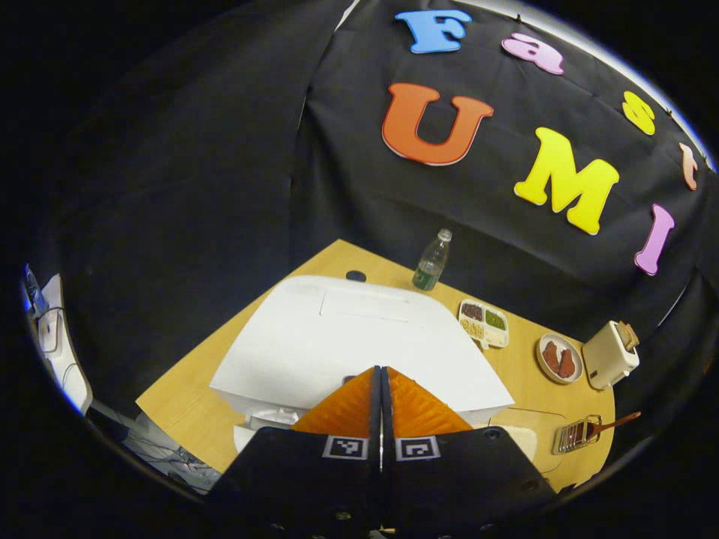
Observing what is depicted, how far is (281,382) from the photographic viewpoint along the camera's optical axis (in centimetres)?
15.1

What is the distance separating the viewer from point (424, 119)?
1.772ft

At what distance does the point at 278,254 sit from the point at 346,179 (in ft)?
1.33

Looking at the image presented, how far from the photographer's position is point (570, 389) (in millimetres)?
345

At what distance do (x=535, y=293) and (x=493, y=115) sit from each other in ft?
2.18

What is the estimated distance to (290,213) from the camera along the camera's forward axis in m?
0.82

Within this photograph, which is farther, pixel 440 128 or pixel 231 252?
pixel 231 252

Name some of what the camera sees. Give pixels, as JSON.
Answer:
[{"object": "table", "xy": [189, 412]}, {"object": "chopstick holder", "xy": [574, 434]}, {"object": "wooden spoon", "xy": [610, 426]}, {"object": "white rice cooker", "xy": [353, 343]}]

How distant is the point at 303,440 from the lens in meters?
0.06

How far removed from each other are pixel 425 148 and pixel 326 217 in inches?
16.39

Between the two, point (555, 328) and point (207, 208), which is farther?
point (555, 328)

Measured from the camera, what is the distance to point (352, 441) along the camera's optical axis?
2.58 inches

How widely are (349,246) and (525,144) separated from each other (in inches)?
24.85

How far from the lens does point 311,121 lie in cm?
62.5

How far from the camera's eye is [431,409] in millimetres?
93

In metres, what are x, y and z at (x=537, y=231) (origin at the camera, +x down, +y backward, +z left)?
(-0.133, -0.560, -0.524)

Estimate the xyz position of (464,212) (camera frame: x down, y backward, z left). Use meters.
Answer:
(-0.190, -0.630, -0.302)

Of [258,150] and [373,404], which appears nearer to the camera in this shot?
[373,404]
